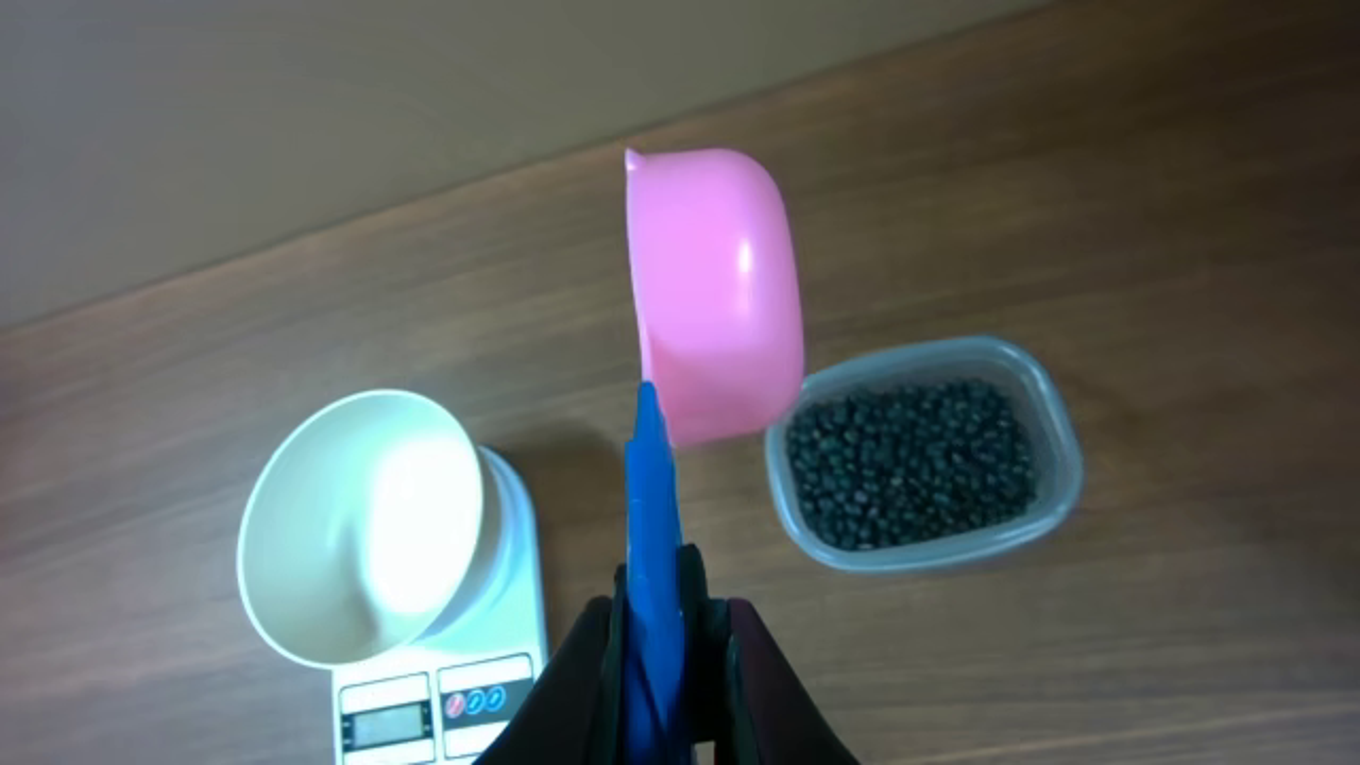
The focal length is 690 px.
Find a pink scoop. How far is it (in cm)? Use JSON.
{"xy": [710, 245], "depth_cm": 13.8}
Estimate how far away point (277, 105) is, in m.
0.524
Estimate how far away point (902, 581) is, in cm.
42.4
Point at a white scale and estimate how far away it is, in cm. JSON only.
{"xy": [428, 700], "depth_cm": 44.5}
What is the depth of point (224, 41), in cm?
47.1
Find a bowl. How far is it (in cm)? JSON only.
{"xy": [984, 360], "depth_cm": 39.7}
